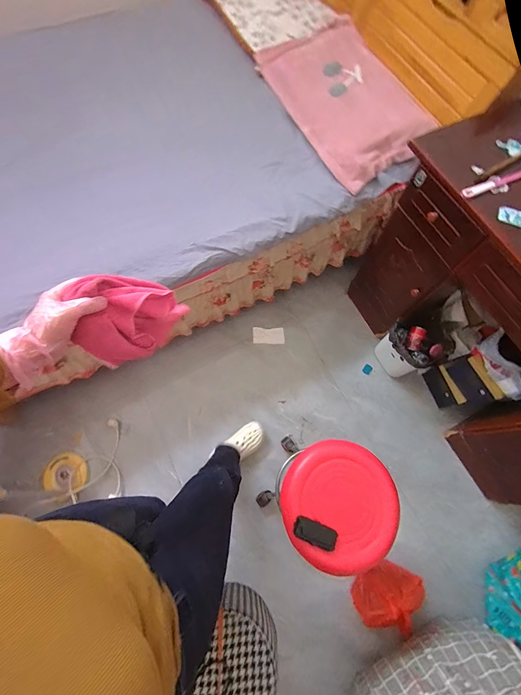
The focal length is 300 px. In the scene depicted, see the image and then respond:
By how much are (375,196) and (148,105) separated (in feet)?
3.56

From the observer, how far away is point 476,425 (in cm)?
119.9

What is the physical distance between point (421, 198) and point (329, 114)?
614 mm

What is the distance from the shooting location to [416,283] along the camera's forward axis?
1138 millimetres

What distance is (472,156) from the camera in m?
1.01

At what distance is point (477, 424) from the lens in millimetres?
1193

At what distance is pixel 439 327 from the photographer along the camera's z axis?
1.24 m

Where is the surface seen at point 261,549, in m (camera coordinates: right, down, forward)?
(0.005, 0.783, 1.164)

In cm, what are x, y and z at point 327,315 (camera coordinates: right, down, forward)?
(34.3, -16.2, 152.8)

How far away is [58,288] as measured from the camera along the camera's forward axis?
43.0 cm

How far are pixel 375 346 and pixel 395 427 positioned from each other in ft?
1.32

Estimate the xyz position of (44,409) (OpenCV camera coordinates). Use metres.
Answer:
(-0.933, 0.272, 1.324)

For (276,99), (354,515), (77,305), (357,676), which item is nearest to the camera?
(77,305)

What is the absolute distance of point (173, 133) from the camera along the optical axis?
1412 millimetres

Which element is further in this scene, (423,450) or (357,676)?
(423,450)

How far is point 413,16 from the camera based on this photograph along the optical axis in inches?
46.57

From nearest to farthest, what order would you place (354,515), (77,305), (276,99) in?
(77,305) → (354,515) → (276,99)

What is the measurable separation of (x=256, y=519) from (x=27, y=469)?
0.94 metres

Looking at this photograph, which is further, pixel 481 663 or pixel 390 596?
pixel 390 596

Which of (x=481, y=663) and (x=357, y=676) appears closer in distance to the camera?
(x=481, y=663)

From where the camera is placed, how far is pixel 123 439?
1.31m

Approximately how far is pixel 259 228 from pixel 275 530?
3.745 ft

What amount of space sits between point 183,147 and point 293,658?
2131mm
